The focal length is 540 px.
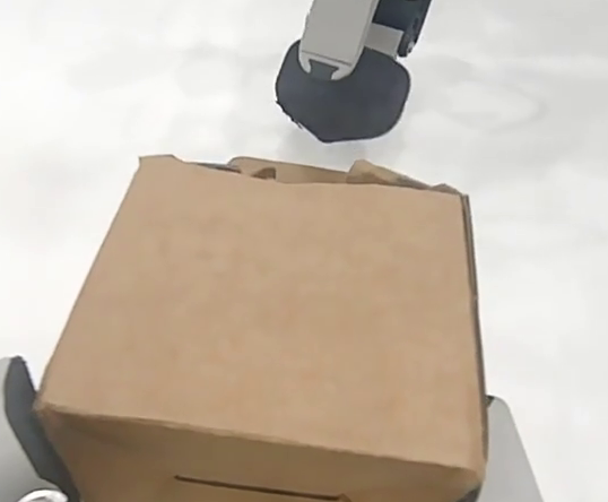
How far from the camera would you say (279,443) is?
84 millimetres

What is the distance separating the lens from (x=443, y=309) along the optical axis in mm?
112

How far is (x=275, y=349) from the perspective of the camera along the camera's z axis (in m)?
0.097

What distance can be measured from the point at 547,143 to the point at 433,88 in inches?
3.03

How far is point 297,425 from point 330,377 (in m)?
0.011

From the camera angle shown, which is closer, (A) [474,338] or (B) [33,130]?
(A) [474,338]

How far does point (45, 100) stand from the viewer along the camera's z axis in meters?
0.322

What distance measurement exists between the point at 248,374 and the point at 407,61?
337 mm

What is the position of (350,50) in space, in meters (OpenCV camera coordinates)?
(0.017, -0.072, 0.223)

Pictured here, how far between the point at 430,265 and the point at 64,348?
0.253 ft

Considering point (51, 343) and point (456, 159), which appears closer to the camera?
point (51, 343)

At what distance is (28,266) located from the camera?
225 mm

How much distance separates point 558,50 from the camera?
0.426m

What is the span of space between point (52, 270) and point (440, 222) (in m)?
0.164

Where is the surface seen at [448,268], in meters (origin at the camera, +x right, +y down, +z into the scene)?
(0.031, 0.004, 0.122)

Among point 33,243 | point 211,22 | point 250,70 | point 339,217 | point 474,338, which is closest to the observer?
point 474,338

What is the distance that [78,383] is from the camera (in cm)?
8.8

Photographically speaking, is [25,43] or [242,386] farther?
[25,43]

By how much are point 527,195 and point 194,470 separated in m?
0.249

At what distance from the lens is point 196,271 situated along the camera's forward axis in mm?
113

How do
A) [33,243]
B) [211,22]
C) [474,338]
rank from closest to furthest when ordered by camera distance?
[474,338]
[33,243]
[211,22]

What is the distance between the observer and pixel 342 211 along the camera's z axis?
0.134 meters

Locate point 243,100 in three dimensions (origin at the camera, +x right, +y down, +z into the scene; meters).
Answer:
(-0.035, -0.084, 0.337)
